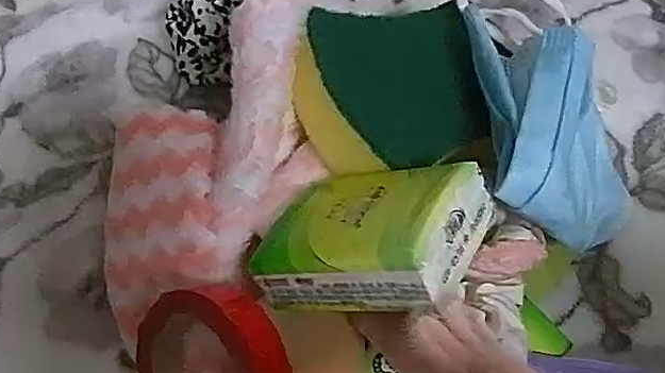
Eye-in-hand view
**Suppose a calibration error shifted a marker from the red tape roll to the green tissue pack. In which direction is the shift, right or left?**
Right.

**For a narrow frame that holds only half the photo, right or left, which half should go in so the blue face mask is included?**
Right.

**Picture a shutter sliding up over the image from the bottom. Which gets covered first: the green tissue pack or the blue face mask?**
The green tissue pack.

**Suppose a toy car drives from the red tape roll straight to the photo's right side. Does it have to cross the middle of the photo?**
Yes.

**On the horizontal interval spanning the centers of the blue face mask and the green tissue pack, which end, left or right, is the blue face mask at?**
Right.

